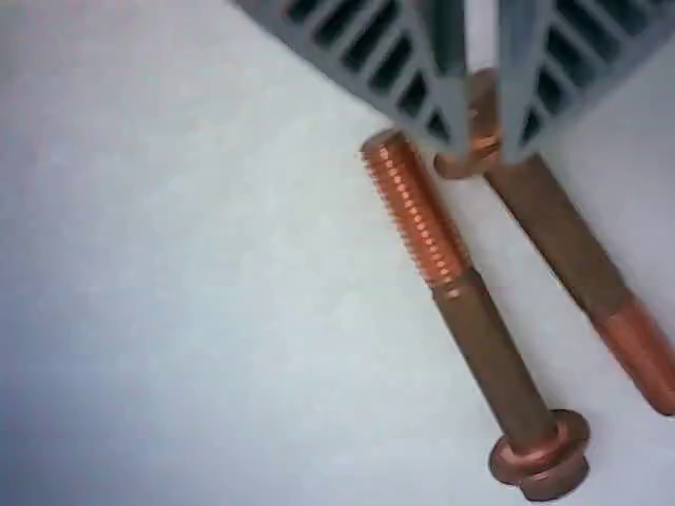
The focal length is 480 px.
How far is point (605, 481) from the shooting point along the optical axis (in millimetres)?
150

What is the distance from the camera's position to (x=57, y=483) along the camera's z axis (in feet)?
0.52

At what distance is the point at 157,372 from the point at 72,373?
0.03 m

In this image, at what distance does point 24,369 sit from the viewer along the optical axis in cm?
17.8

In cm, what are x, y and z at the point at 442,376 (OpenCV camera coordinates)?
(3.7, 4.4, 16.8)

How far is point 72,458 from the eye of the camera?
16.5 cm

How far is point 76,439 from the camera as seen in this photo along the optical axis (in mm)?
168

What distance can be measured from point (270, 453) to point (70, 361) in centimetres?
8.3

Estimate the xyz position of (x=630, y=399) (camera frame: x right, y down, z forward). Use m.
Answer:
(0.099, 0.049, 0.161)

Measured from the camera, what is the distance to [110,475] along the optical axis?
0.530ft

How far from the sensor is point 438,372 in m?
0.17

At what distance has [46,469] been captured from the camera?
16.2 cm

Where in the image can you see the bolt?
(559, 247)
